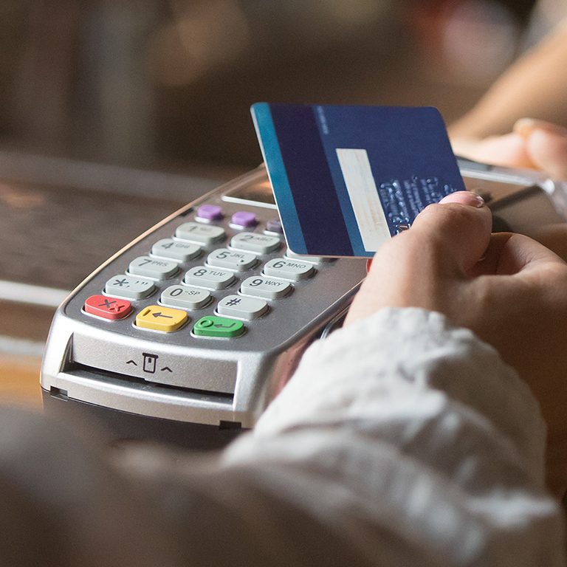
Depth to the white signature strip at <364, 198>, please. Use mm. 294 mm
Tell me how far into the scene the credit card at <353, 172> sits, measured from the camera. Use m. 0.301 m
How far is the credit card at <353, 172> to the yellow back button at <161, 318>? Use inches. 3.1 in
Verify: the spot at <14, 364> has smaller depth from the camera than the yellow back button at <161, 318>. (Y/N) N
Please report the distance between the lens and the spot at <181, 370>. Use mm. 253 mm
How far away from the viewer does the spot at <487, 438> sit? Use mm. 198 mm
